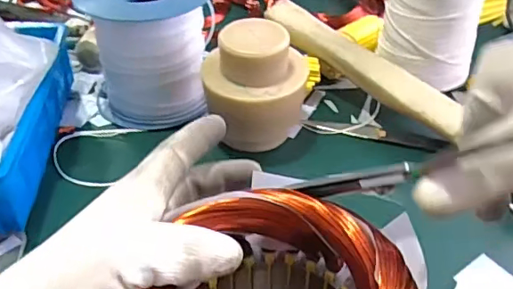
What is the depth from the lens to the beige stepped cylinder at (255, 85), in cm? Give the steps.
Edges: (255, 18), (255, 152)
Actual span across the line of sight ≈ 14.1 cm
Span in the image = 152 - 18 = 134 px
Focal length ≈ 520 px
Depth = focal length × actual span / span in the image = 520 × 14.1 / 134 = 54.7 cm
